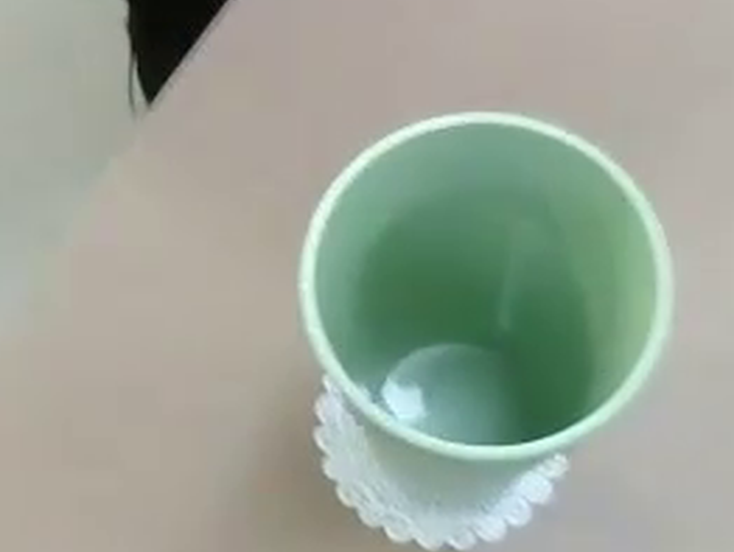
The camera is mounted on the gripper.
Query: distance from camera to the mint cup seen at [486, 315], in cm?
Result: 36
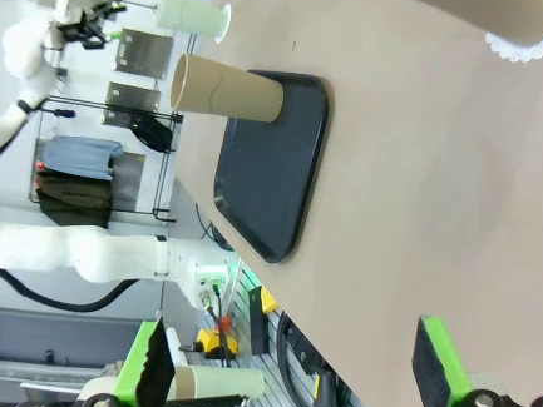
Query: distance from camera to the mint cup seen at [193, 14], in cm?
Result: 96
